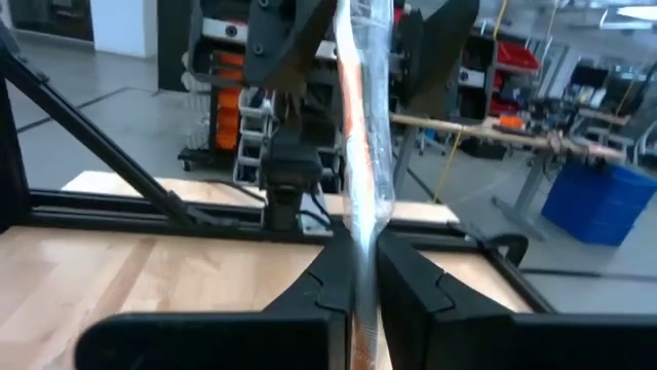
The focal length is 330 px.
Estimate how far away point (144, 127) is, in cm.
303.0
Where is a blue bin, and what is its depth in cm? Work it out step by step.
Pixel: (598, 198)
Opposite edges: (579, 238), (615, 166)
Size in the image = √((615 - 579)² + (238 - 166)²) = 80 px
Actual size ≈ 62.9 cm
Depth = focal length · actual size / size in the image = 330 · 62.9 / 80 = 259.5 cm
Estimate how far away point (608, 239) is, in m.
2.724
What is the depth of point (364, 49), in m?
0.116
